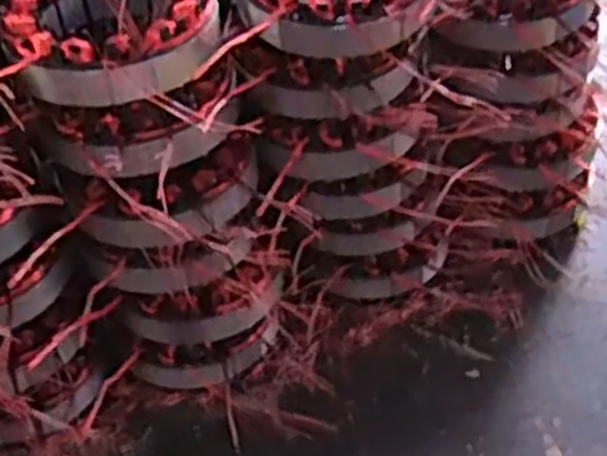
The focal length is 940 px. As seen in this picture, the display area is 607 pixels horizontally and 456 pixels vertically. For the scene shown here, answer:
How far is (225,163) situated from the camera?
0.411 meters

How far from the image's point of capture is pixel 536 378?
47.6 centimetres

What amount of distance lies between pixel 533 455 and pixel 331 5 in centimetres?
23.0

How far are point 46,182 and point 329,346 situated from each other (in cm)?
17.1

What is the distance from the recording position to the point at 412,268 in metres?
0.500

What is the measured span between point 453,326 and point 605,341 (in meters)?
0.080

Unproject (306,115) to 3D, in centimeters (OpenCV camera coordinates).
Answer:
(0.2, -4.9, 42.1)

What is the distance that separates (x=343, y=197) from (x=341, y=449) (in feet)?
0.399

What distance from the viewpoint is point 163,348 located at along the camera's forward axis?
45.9 cm

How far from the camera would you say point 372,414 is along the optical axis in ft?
1.523

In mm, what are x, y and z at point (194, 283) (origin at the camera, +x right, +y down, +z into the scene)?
(-50, 26, 431)

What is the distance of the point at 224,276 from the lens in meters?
0.430

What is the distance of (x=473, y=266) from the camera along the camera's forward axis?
1.692 ft

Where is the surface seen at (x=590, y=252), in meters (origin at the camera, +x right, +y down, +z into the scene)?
(0.165, 0.015, 0.535)

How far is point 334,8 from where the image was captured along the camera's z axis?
0.383 m

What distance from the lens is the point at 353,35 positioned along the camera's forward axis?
1.265 feet

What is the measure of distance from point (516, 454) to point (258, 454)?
125 millimetres

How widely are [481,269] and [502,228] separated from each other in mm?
28
